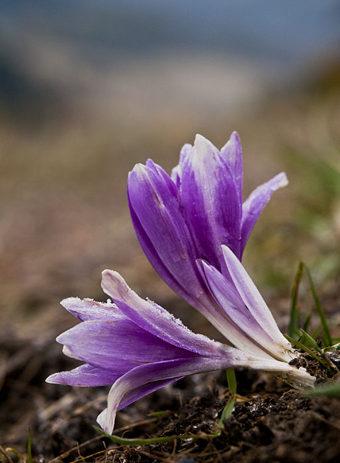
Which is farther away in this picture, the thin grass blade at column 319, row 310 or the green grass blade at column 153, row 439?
the thin grass blade
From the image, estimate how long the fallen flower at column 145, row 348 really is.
about 5.4 cm
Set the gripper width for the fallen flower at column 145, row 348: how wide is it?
about 2.9 cm
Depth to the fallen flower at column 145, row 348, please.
about 15.0 cm
